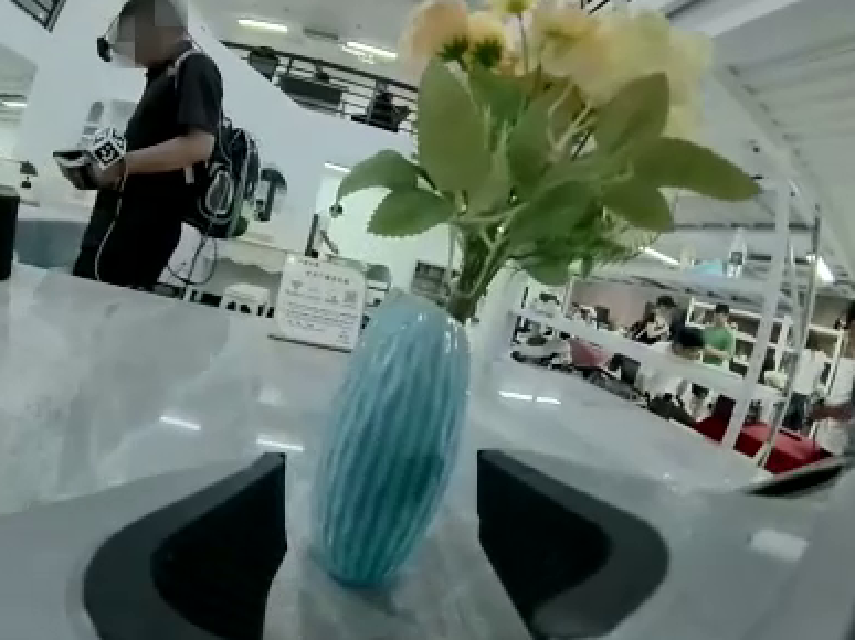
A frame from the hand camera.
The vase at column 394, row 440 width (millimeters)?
48 mm
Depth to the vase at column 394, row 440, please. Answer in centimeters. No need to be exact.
11 cm
